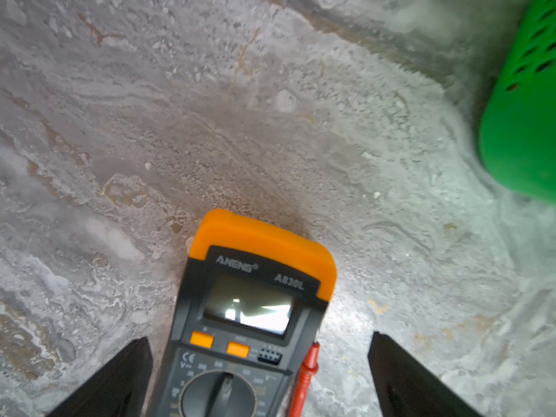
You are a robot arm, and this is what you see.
depth at the surface at (400, 278) ... 14.8 centimetres.
depth at the surface at (359, 354) ... 15.3 centimetres.
distance camera to the surface at (228, 280) ... 9.9 centimetres.
shallower of the surface at (198, 257) and the surface at (167, 315) ... The surface at (198, 257).
camera range to the surface at (238, 87) ... 11.4 centimetres.
measured depth of the surface at (36, 267) ... 11.0 centimetres.
